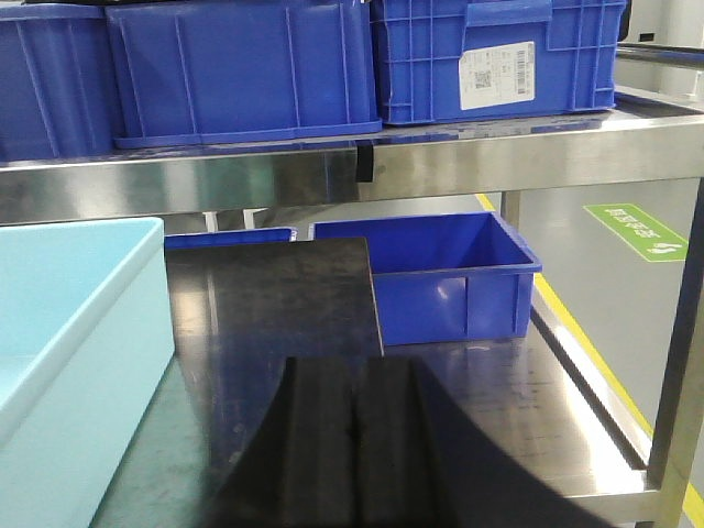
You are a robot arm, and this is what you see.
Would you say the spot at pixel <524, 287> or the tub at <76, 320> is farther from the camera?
spot at pixel <524, 287>
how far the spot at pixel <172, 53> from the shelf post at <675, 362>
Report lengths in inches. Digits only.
29.3
